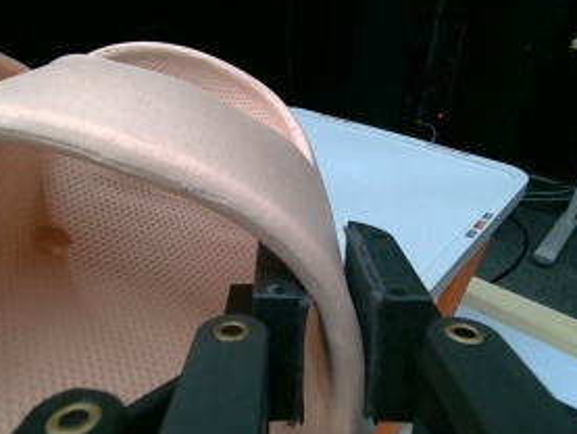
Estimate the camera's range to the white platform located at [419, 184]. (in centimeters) About 31.8 centimeters
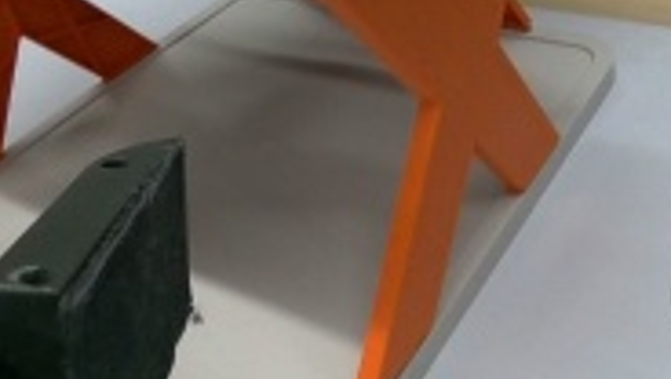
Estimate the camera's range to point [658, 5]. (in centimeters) About 45.7 centimeters
